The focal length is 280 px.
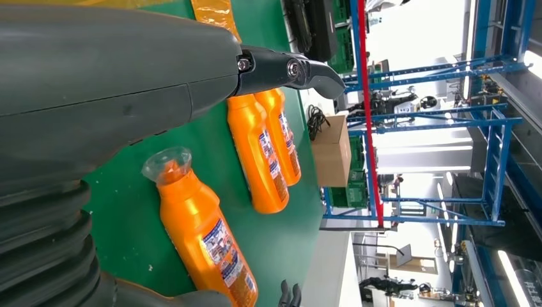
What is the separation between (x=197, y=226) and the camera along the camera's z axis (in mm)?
375

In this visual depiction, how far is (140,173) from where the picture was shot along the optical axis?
1.217 feet

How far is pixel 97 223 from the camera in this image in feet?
1.034
